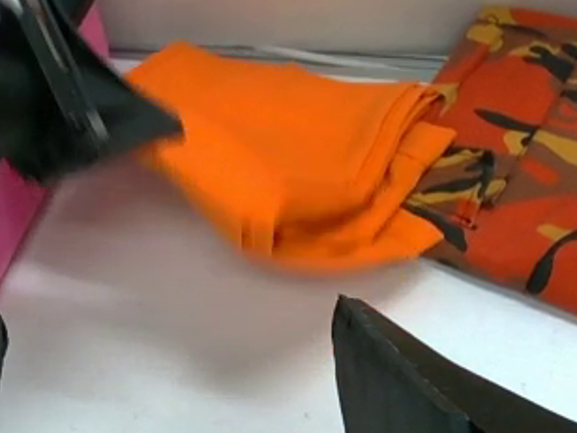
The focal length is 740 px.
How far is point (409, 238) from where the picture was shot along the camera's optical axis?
21.62 inches

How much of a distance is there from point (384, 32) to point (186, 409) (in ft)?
1.388

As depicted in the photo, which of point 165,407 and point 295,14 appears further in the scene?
point 295,14

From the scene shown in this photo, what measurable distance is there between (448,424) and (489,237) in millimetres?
474

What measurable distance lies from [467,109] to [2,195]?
37.5cm

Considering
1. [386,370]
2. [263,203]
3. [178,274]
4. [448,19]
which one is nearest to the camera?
[386,370]

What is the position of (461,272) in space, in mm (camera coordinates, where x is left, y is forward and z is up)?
(-124, 559, -41)

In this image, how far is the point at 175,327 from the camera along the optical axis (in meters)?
0.548

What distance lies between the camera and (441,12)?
2.330ft

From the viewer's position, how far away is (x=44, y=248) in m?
0.609

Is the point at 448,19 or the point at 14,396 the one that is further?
the point at 448,19

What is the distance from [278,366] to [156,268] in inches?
5.23

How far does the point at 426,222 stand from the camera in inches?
21.74

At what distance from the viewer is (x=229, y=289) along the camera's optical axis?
567 millimetres

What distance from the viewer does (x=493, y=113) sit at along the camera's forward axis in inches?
23.95

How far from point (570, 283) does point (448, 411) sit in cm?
45.7

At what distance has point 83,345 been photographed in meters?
0.543

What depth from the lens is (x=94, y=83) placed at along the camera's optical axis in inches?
16.25

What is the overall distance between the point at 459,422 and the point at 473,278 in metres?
0.482

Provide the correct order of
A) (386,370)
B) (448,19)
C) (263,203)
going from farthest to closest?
1. (448,19)
2. (263,203)
3. (386,370)

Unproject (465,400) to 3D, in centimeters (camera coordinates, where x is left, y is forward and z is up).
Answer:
(-2.2, 9.6, -2.3)

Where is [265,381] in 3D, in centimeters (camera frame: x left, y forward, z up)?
(1.7, 51.3, -11.4)

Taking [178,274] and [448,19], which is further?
[448,19]
